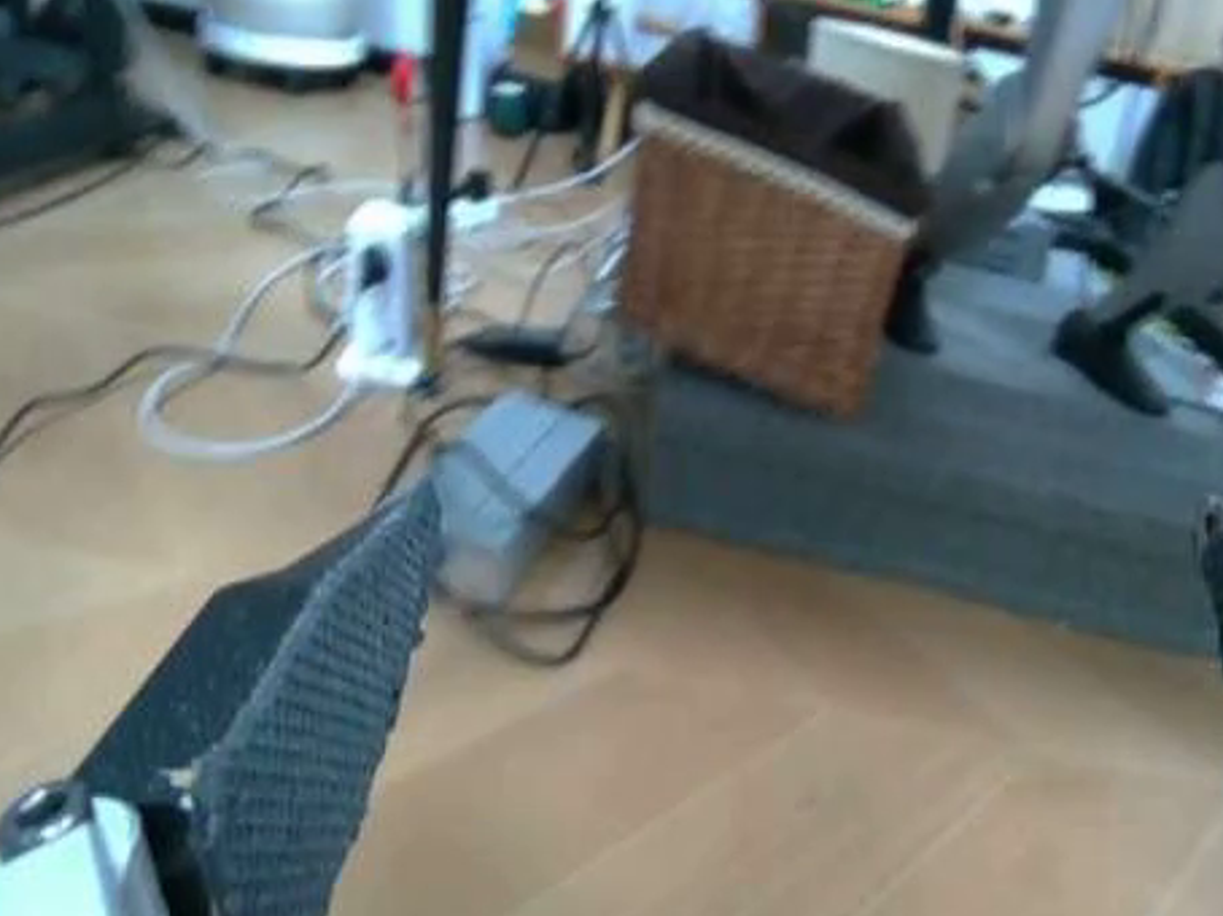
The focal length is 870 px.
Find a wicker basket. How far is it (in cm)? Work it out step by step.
Pixel: (763, 268)
Opposite edges: (633, 214), (881, 320)
Size in pixels = √((881 − 633)² + (320 − 214)²) = 270 px
Physical size ≈ 27.9 cm
Distance from the camera = focal length × physical size ÷ size in pixels = 870 × 27.9 ÷ 270 = 89.9 cm
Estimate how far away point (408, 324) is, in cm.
110.7
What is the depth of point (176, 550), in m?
0.798
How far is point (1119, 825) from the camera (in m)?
0.747
